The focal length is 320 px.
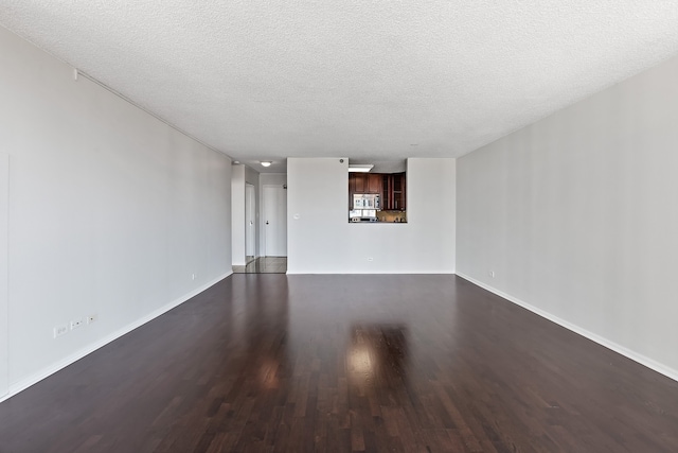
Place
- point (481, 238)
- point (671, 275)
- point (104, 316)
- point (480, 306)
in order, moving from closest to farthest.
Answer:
1. point (671, 275)
2. point (104, 316)
3. point (480, 306)
4. point (481, 238)

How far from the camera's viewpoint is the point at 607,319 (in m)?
3.13

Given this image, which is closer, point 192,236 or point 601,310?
point 601,310

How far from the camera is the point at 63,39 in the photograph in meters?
2.34

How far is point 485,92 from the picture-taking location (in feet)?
10.7

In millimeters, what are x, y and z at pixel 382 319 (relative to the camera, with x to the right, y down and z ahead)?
(539, 1142, 3898)

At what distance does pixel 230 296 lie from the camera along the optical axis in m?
5.03

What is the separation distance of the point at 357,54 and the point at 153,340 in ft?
10.9

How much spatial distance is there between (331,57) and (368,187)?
22.6ft

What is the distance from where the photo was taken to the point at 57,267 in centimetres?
260

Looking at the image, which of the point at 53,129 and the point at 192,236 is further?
the point at 192,236

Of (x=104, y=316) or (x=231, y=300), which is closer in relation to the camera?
(x=104, y=316)

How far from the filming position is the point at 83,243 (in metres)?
2.87

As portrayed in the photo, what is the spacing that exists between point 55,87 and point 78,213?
3.43 feet

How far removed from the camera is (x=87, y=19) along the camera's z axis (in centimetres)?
209

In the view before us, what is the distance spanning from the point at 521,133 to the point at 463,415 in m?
4.02

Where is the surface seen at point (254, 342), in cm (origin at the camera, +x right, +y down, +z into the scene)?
(-84, 116, 319)

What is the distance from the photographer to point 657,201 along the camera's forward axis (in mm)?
2664

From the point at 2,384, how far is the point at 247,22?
2.93 meters

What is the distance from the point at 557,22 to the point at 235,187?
283 inches

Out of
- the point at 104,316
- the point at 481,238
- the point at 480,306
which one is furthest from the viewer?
the point at 481,238

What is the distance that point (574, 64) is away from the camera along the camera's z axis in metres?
2.64

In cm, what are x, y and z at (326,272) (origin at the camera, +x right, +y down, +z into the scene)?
(-27, 101, 704)
